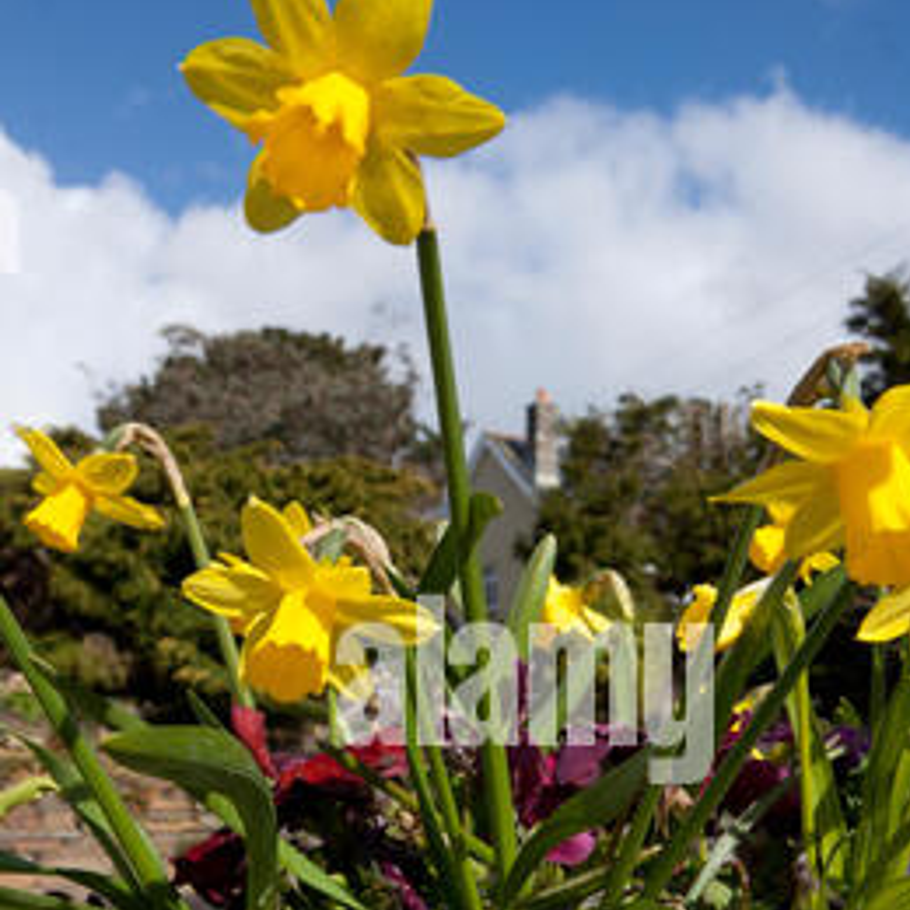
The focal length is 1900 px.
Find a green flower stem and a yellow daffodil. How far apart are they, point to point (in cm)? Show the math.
Green flower stem: pixel (460, 530), depth ≈ 35.9 cm
Yellow daffodil: pixel (337, 92), depth ≈ 31.3 cm
Difference in the image plane ≈ 7.0 cm
Depth difference = 35.9 - 31.3 = 4.6 cm
Total distance = √(difference in the image plane² + depth difference²) = √(7.0² + 4.6²) = 8.4 cm
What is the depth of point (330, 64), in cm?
31.7
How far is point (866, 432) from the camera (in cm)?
32.5
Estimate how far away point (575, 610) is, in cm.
47.8
